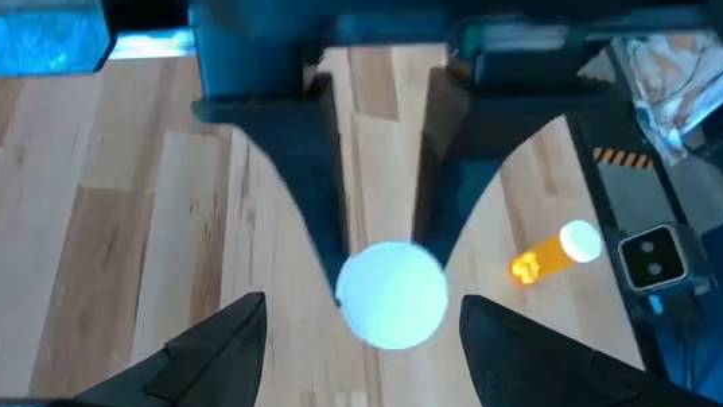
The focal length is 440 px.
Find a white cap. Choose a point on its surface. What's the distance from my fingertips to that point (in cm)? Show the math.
Where the fingertips would meet: pixel (373, 315), depth ≈ 11.0 cm
White cap: pixel (391, 283), depth ≈ 10.7 cm
Ahead = object depth - fingertip depth = 10.7 - 11.0 = -0.3 cm
Right of the fingertips ≈ 0.4 cm
Down from the fingertips ≈ -0.8 cm
Straight-line distance = sqrt(ahead^2 + right^2 + down^2) = sqrt((-0.3)^2 + 0.4^2 + (-0.8)^2) = 0.9 cm
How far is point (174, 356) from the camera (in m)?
0.07
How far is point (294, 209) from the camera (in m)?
0.30
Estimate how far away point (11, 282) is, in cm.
23.1
